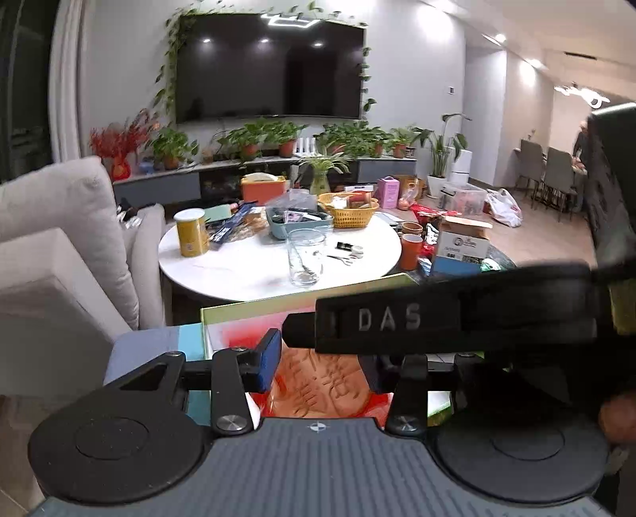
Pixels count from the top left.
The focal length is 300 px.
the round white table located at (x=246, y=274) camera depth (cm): 72
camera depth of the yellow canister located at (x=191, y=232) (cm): 75
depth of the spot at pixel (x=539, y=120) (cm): 351
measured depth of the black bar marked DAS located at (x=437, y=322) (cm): 6
